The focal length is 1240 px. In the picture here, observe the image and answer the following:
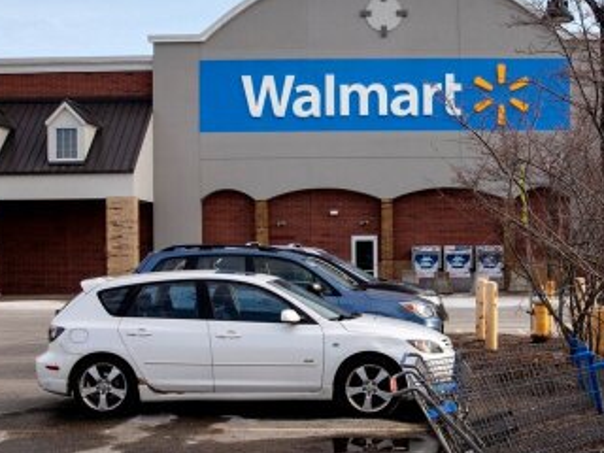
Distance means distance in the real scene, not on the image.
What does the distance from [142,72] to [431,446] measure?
33.6m

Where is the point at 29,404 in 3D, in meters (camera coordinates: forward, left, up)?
(13.64, 2.90, -1.92)

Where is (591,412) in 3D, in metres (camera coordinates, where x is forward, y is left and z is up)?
(7.37, -1.76, -1.13)

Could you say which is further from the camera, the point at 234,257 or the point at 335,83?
the point at 335,83

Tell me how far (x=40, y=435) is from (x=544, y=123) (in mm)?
20331

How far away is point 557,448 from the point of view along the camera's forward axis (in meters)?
6.73

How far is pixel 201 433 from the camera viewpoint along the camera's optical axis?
11.4 m

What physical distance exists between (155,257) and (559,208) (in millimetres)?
6172

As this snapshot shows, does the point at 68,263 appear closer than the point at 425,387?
No

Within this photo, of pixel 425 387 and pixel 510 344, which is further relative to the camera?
pixel 510 344

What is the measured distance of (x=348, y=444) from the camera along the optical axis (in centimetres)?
1068

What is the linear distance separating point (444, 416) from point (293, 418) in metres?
5.52

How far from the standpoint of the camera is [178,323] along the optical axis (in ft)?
39.9

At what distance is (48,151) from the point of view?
41.0m

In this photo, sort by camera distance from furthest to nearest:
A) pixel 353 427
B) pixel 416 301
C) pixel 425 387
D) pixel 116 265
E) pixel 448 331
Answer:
pixel 116 265 → pixel 448 331 → pixel 416 301 → pixel 353 427 → pixel 425 387

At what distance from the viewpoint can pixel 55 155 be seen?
40.7 meters

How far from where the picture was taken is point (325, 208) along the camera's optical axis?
41064 millimetres

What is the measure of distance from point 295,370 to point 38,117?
106ft

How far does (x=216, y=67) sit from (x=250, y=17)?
1933 mm

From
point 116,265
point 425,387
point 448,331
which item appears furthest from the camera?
point 116,265

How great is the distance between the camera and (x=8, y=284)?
141 feet

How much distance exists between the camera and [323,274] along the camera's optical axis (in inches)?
702

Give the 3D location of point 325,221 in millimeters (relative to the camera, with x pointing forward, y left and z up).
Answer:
(41078, -789, 152)
